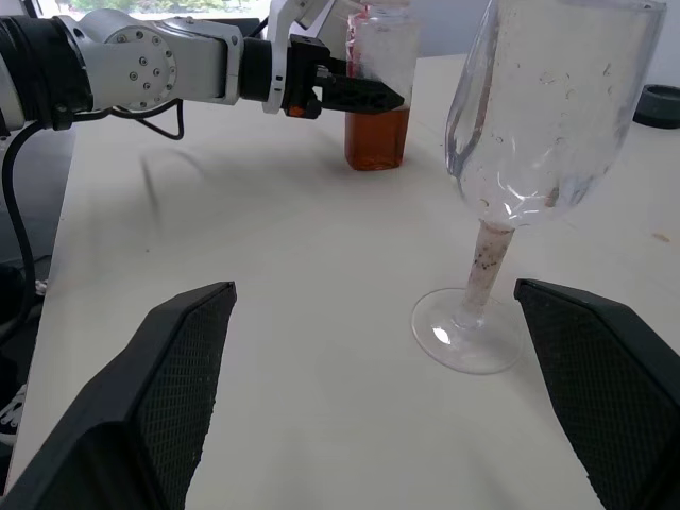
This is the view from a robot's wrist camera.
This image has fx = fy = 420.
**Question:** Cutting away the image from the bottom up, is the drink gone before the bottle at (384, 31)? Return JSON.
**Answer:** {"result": "yes"}

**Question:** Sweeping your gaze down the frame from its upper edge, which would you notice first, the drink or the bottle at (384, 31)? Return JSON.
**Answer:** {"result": "the bottle"}

